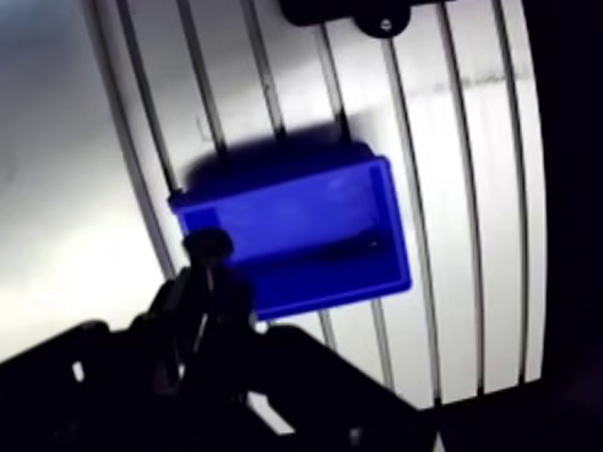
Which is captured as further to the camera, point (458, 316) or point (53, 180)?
point (458, 316)

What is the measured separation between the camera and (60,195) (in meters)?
0.379

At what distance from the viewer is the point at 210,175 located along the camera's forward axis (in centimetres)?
38.5

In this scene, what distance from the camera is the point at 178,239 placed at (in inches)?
16.03

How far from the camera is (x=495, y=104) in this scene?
36.1 centimetres

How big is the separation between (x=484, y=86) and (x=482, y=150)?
5.4 cm

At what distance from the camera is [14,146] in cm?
36.3

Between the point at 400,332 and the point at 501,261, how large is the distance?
0.119m

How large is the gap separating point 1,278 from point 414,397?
0.452 meters

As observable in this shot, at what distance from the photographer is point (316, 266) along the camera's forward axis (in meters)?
0.390

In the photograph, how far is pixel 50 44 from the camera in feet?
1.095

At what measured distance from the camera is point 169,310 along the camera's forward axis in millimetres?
137

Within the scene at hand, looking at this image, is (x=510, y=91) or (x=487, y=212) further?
(x=487, y=212)

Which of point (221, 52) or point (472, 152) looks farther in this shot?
point (472, 152)

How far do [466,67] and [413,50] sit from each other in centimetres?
4.6

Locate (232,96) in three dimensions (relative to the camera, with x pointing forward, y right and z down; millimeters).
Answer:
(363, -55, -104)

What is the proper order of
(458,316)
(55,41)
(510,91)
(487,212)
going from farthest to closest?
1. (458,316)
2. (487,212)
3. (510,91)
4. (55,41)

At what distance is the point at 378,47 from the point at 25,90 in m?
0.302

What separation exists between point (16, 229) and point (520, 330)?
51.1cm

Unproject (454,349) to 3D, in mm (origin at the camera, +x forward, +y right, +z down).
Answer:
(444, 154, 124)

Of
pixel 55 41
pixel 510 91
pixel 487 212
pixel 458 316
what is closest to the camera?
pixel 55 41

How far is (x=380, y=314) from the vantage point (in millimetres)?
435

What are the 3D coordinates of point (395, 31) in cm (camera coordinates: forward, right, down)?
(33.6, 7.2, -15.0)
